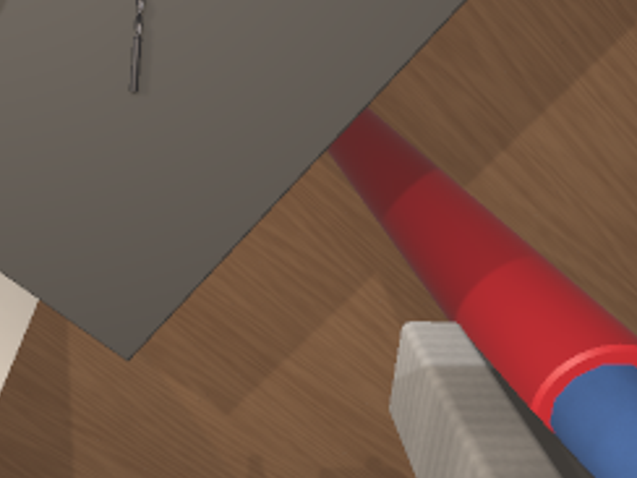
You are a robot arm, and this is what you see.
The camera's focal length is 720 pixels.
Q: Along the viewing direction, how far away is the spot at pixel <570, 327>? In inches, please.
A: The camera is 18.9in from the spot at pixel <570, 327>.
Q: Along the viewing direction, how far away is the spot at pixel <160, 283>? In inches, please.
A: The camera is 16.1in from the spot at pixel <160, 283>.
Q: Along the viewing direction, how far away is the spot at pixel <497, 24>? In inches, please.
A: The camera is 47.1in from the spot at pixel <497, 24>.
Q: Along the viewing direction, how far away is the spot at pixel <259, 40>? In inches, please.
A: The camera is 14.7in from the spot at pixel <259, 40>.
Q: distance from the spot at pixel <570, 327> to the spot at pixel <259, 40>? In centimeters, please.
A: Roughly 26.6cm.
